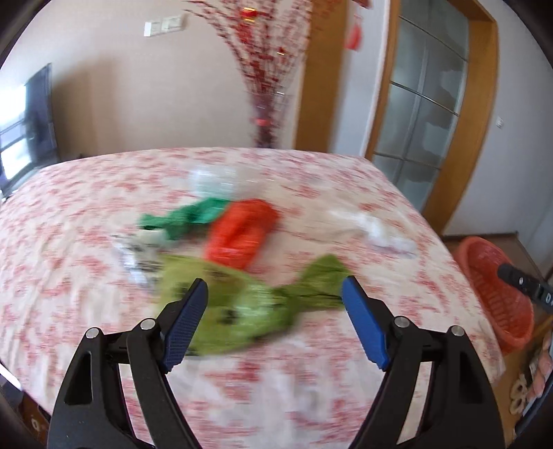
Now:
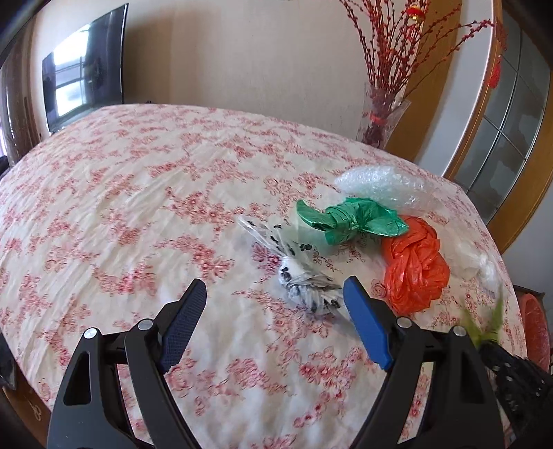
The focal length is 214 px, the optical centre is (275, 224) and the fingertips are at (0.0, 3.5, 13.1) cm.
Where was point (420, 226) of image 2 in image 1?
[238, 205]
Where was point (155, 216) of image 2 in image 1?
[71, 247]
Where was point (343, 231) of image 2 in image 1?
[170, 228]
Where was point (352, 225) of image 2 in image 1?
[173, 221]
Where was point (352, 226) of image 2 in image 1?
[173, 222]
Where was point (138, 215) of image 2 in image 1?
[63, 249]
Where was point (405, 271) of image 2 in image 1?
[216, 246]
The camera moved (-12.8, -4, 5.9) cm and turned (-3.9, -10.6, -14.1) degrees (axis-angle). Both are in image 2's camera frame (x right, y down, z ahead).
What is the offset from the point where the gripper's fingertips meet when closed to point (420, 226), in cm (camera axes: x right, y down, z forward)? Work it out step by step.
In image 1: (238, 205)
Lens distortion: too large to triangulate
Depth: about 17.1 cm
Right of the camera: about 13.9 cm
Down from the camera: about 0.1 cm
Offset = (right, down, depth) - fingertips = (13.9, 0.1, 17.1) - (0.0, 3.5, 13.1) = (13.9, -3.4, 4.0) cm
Is that point where the fingertips would close? no
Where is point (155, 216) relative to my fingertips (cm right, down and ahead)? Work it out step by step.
In image 1: (71, 247)
Lens distortion: too large to triangulate
Depth: about 18.4 cm
Right of the camera: about -11.8 cm
Down from the camera: about -0.8 cm
Offset = (right, down, depth) - fingertips = (-11.8, -0.8, 18.4) - (0.0, 3.5, 13.1) = (-11.8, -4.3, 5.3) cm
Is that point where the fingertips would close? no
